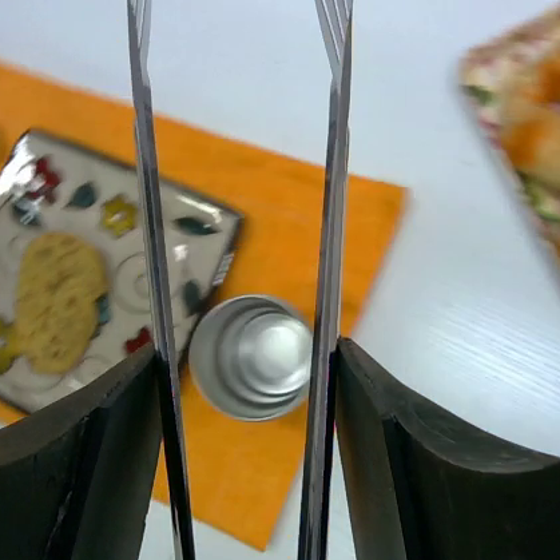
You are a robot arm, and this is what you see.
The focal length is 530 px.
Which way should the wrist camera pan, left or right, to bring the floral tray at pixel (x=56, y=185) to the middle of the image? Format: JSON
=> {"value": "left"}
With x growing to the right, is centre_x minus the floral tray at pixel (x=56, y=185)'s x greater than zero? Format: JSON
=> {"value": "yes"}
